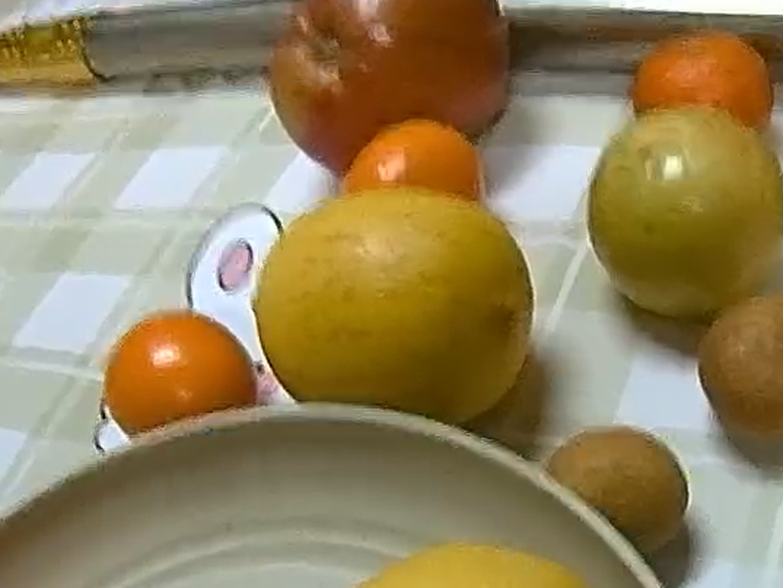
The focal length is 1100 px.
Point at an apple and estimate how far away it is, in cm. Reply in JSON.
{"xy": [398, 38], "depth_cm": 27.5}
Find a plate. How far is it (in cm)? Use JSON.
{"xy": [196, 552], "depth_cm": 23.7}
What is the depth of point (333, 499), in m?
0.23
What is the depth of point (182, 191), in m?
0.35
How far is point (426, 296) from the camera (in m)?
0.22
